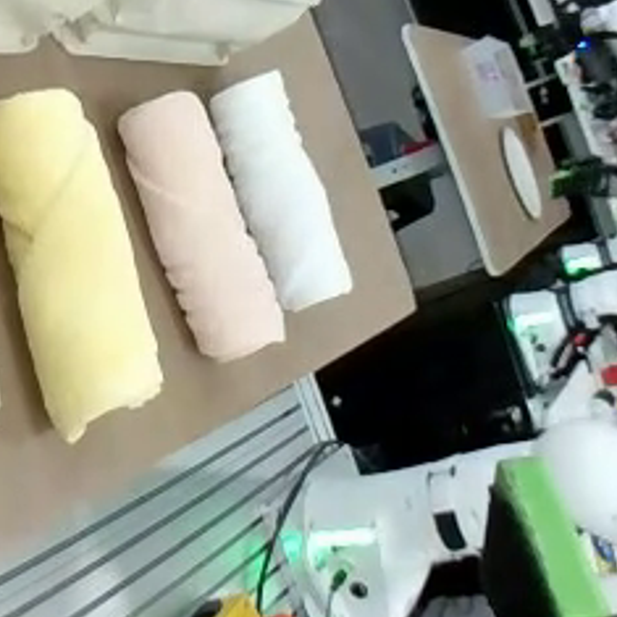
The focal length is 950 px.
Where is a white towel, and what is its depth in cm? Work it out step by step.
Position in the image: (279, 190)
Edges: (239, 85), (322, 301)
Span in the image = √((322 − 239)² + (301 − 85)²) = 231 px
Actual span ≈ 21.4 cm
Depth = focal length × actual span / span in the image = 950 × 21.4 / 231 = 88.0 cm
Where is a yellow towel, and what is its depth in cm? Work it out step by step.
Position in the image: (51, 195)
Edges: (24, 93), (111, 407)
Span in the image = √((111 − 24)² + (407 − 93)²) = 326 px
Actual span ≈ 20.4 cm
Depth = focal length × actual span / span in the image = 950 × 20.4 / 326 = 59.4 cm
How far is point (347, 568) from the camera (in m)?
1.029
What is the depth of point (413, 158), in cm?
213.4
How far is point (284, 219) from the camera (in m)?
0.866
